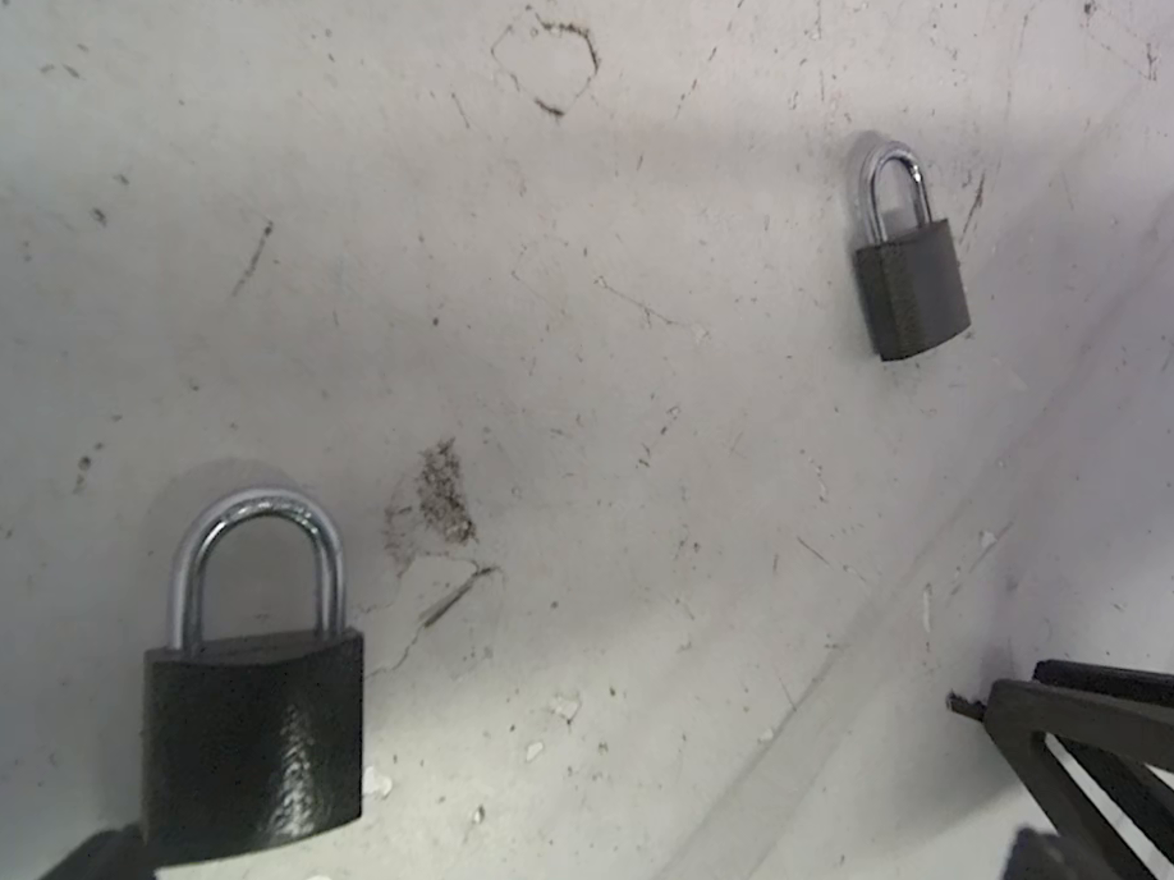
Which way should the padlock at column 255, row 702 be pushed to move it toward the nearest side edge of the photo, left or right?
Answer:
left
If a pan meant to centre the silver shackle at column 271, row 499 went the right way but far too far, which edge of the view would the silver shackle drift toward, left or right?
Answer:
right
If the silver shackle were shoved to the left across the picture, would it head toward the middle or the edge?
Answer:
the edge
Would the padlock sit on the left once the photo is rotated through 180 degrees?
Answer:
no
